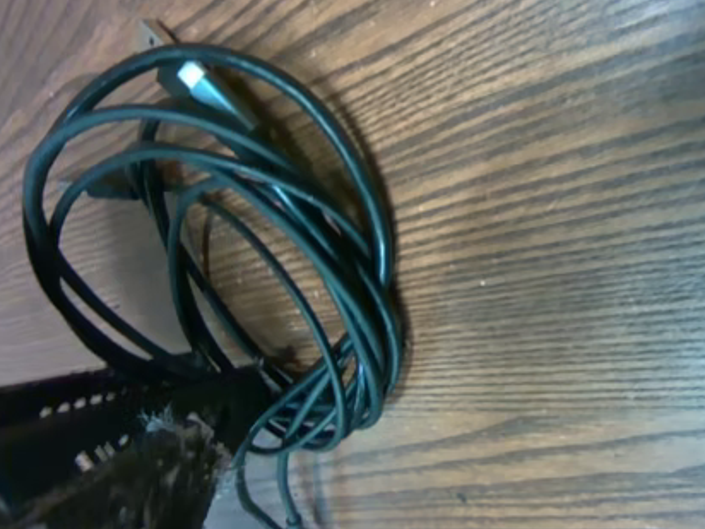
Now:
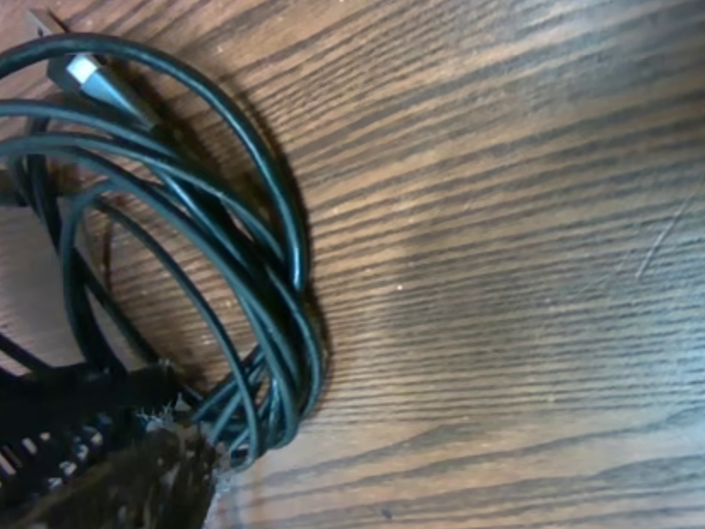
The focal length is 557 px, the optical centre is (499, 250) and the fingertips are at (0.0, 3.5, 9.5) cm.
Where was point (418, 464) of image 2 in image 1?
[495, 452]
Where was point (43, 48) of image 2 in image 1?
[154, 58]
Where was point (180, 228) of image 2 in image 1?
[275, 221]
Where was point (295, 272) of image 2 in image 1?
[380, 266]
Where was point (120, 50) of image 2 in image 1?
[222, 58]
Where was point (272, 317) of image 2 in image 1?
[360, 307]
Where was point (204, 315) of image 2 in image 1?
[297, 303]
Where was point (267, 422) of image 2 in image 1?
[353, 403]
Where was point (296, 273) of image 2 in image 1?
[382, 266]
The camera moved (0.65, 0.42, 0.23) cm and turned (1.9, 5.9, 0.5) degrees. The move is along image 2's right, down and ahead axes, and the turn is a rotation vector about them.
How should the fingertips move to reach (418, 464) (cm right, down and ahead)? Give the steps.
Match in image 1: (495, 452)
Lens distortion: small
With the camera's turn undone = (495, 452) rotated by (-1.9, -5.9, -0.5) degrees = (439, 475)
Disparity in x = 439 − 418 = 21 px
Pixels from centre = 439 − 499 = -60 px
Depth = (focal length × move right − pixels from centre × move ahead) / disparity = (557 × 0.65 − (-60) × 0.23) / 21 = (362.05 − (-13.8)) / 21 = 375.85 / 21 = 17.9 cm
Right of the camera = (x − centre x) × depth / focal length = (418 − 499) × 17.9 / 557 = -2.6 cm
Down from the camera = (y − centre y) × depth / focal length = (464 − 250) × 17.9 / 557 = 6.9 cm
From the fingertips = (right, down, depth) − fingertips = (-2.6, 6.9, 17.9) − (0.0, 3.5, 9.5) = (-2.6, 3.4, 8.4) cm
Would the fingertips close on that exact spot? no
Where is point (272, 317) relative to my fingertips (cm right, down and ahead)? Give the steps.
Match in image 1: (360, 307)
Lens distortion: small
With the camera's turn undone = (360, 307) rotated by (-1.9, -5.9, -0.5) degrees = (297, 329)
Disparity in x = 297 − 272 = 25 px
Pixels from centre = 297 − 499 = -202 px
Depth = (focal length × move right − pixels from centre × move ahead) / disparity = (557 × 0.65 − (-202) × 0.23) / 25 = (362.05 − (-46.46)) / 25 = 408.51 / 25 = 16.3 cm
Right of the camera = (x − centre x) × depth / focal length = (272 − 499) × 16.3 / 557 = -6.6 cm
Down from the camera = (y − centre y) × depth / focal length = (317 − 250) × 16.3 / 557 = 2.0 cm
From the fingertips = (right, down, depth) − fingertips = (-6.6, 2.0, 16.3) − (0.0, 3.5, 9.5) = (-6.6, -1.5, 6.8) cm
Would the fingertips close on that exact spot? no
